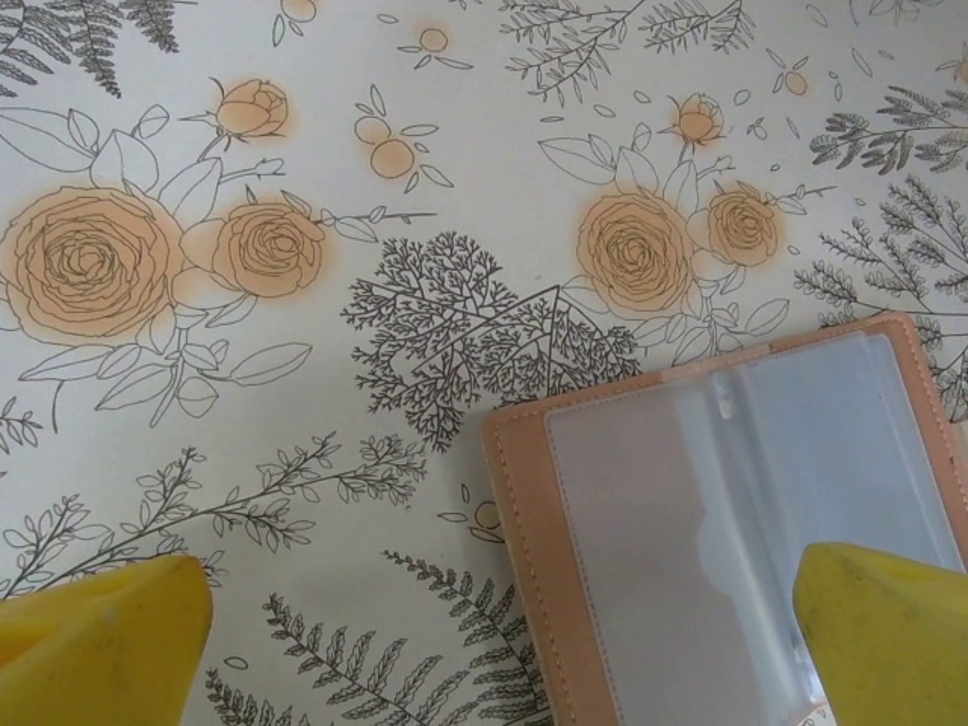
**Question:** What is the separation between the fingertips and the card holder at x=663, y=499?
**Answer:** 8.9 centimetres

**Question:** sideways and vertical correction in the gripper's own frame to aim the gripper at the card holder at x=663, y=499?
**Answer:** right by 4.8 centimetres / down by 3.6 centimetres

